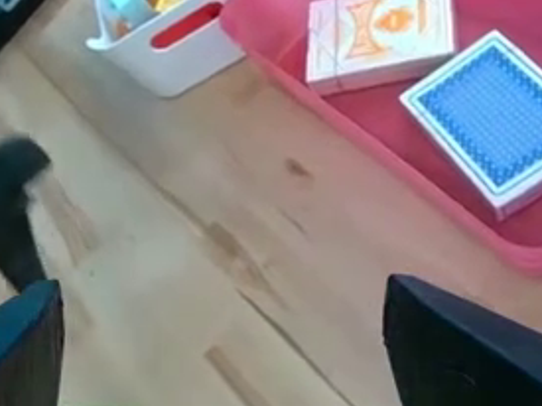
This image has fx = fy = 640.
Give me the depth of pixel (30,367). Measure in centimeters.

It's 8 centimeters away.

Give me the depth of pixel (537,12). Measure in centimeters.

It's 41 centimeters away.

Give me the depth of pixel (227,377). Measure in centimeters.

It's 39 centimeters away.

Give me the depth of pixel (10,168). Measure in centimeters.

It's 31 centimeters away.

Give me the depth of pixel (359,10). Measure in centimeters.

It's 43 centimeters away.

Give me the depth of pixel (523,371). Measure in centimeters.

It's 8 centimeters away.

